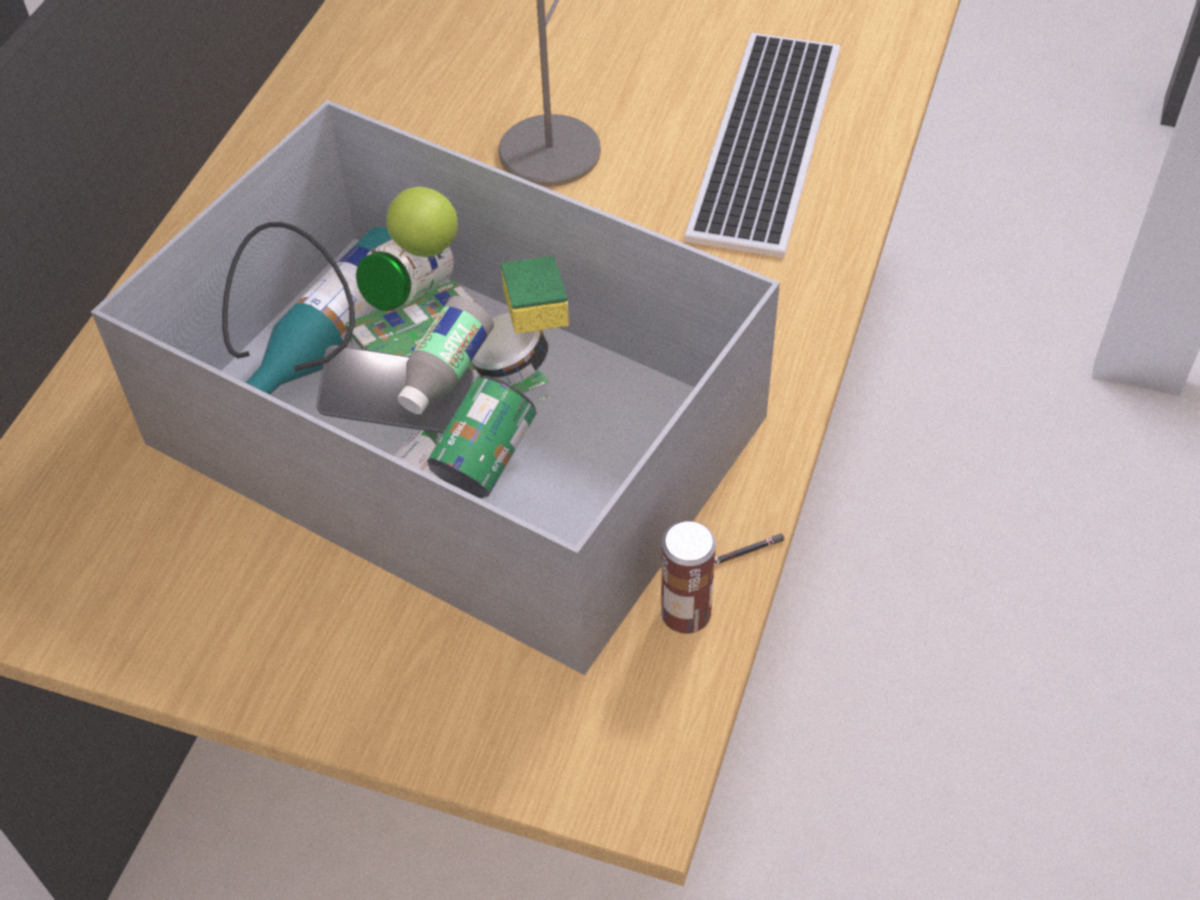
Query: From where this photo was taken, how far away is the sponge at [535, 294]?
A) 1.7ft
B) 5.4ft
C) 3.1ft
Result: B
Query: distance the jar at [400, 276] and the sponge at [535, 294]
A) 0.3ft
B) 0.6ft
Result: B
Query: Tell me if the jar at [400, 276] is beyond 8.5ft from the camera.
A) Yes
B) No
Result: B
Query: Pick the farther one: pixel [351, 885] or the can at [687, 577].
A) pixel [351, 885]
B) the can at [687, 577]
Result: A
